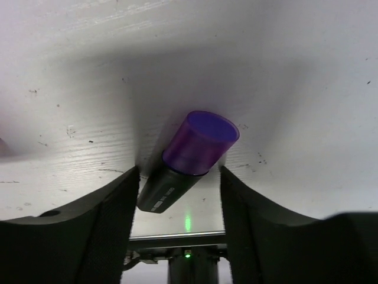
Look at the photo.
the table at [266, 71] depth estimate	3.5 in
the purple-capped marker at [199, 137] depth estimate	4.0 in
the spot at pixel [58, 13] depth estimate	2.8 in
